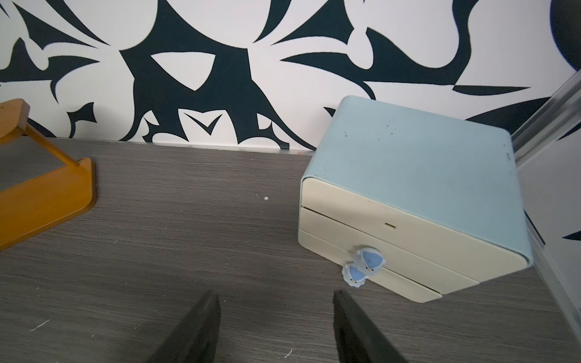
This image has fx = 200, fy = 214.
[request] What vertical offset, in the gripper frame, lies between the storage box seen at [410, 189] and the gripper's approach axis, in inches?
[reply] Moving 0.2 inches up aligns it.
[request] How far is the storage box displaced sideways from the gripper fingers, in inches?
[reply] Maybe 4.3 inches to the right.
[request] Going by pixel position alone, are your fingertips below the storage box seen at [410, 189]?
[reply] Yes.
